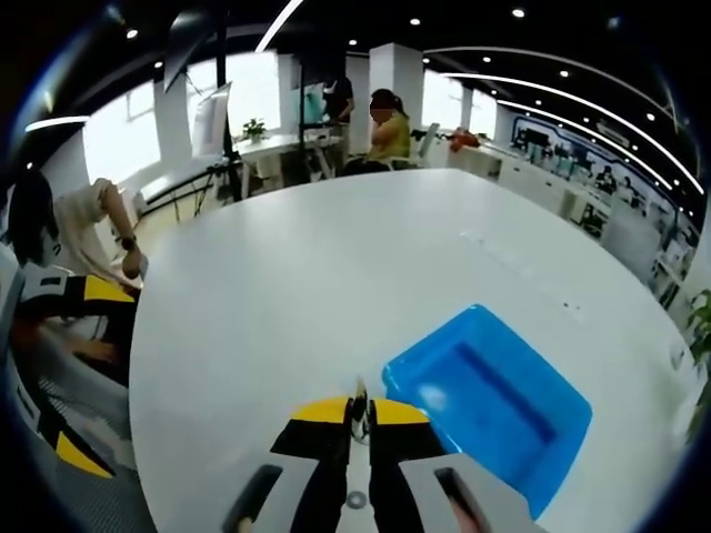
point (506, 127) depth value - 159in
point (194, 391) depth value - 7in
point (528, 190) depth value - 71in
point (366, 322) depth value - 10in
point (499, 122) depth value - 159in
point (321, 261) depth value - 13in
